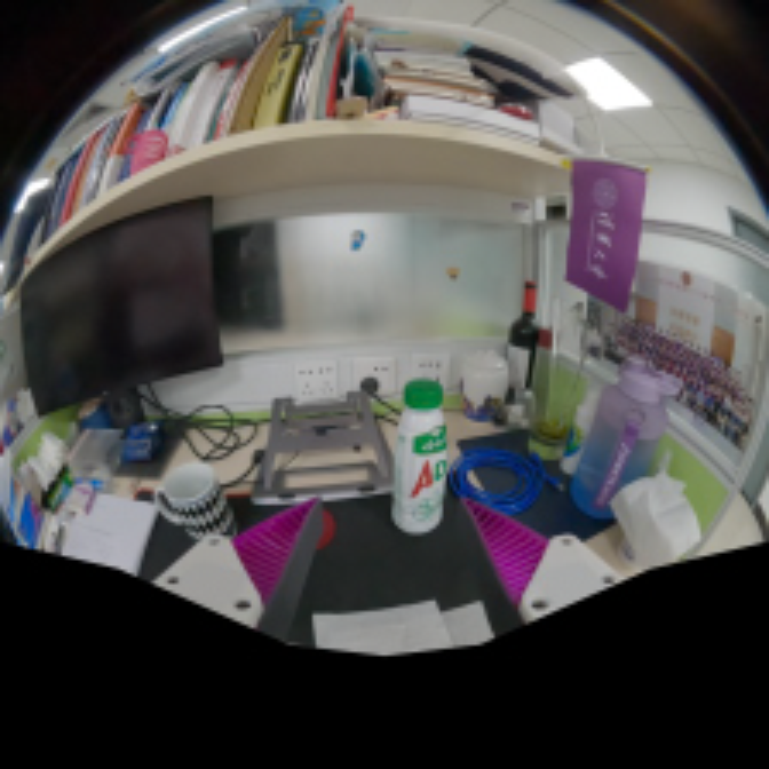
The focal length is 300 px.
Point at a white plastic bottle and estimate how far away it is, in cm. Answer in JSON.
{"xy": [420, 451], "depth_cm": 30.4}
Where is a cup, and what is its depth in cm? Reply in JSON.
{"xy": [193, 485], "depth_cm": 32.7}
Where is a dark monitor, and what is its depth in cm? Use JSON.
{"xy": [135, 307], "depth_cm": 38.1}
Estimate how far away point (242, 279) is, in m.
0.513
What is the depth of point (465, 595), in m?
0.257
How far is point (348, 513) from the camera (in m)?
0.388
